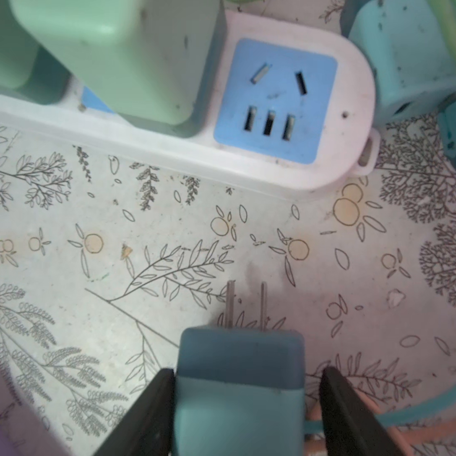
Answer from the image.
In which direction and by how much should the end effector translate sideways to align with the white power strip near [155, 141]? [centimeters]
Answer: left: 3.2 centimeters
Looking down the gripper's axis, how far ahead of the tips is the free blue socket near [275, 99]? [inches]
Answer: 1.5 inches
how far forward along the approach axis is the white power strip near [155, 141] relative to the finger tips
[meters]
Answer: 0.034 meters
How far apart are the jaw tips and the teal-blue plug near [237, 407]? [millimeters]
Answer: 12 millimeters
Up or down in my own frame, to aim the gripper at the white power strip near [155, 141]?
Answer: up
